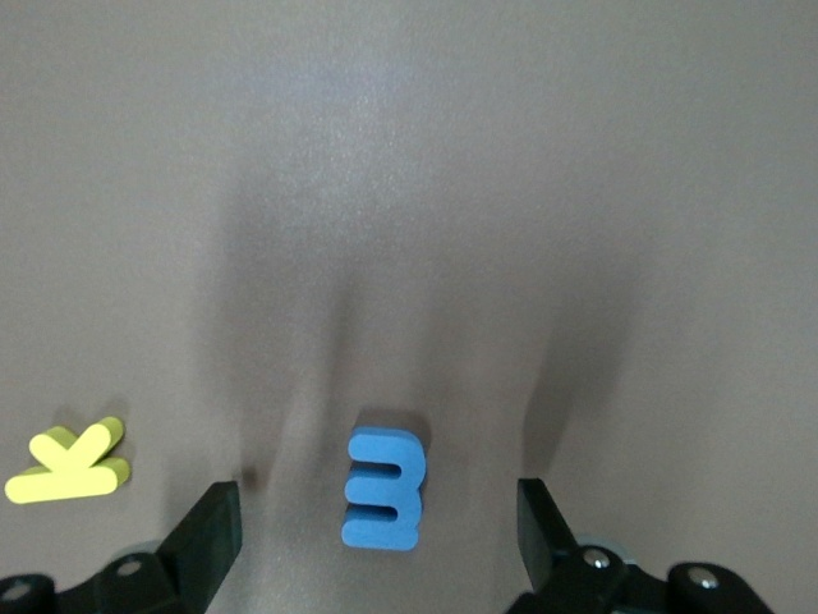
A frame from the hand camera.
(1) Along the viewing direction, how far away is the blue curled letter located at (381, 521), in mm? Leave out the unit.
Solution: 152
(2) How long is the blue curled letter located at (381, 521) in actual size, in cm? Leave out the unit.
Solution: 3.7
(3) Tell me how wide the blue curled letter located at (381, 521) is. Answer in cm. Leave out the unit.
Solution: 2.2
